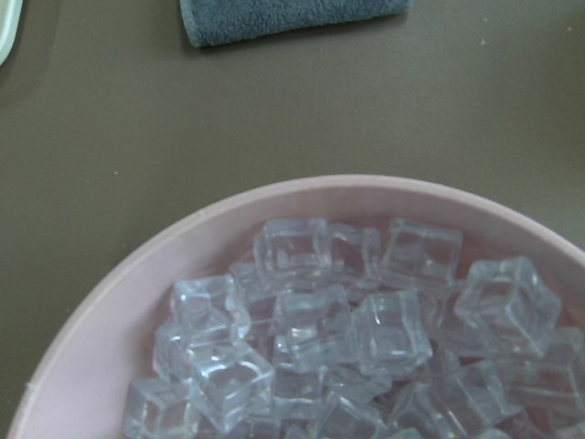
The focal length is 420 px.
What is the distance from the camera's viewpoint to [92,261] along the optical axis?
227 millimetres

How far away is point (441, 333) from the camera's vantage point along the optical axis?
0.478ft

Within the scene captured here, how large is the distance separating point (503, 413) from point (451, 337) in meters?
0.03

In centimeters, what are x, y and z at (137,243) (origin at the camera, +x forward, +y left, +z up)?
(22.8, 8.4, -1.4)

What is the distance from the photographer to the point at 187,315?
154 millimetres

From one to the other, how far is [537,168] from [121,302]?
0.21m

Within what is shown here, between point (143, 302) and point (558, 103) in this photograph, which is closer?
point (143, 302)

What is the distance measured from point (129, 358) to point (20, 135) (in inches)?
6.29

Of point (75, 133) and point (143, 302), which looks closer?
point (143, 302)

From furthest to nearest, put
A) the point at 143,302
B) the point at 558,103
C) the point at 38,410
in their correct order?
the point at 558,103 → the point at 143,302 → the point at 38,410

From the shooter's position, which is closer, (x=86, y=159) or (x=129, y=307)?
(x=129, y=307)

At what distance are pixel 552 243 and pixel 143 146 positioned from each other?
200mm

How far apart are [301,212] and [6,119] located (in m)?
0.20

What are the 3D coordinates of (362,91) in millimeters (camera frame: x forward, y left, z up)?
(230, -37, 69)

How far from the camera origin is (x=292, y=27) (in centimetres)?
23.0

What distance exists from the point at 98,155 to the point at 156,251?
138 millimetres

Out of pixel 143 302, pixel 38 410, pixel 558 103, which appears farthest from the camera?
pixel 558 103

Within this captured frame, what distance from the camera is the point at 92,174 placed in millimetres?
234

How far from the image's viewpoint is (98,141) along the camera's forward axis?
236mm

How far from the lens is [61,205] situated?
0.23m

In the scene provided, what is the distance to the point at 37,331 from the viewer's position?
22.4 centimetres

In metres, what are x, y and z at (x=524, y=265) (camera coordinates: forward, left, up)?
(0.129, -0.070, -0.015)

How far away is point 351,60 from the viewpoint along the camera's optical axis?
232mm
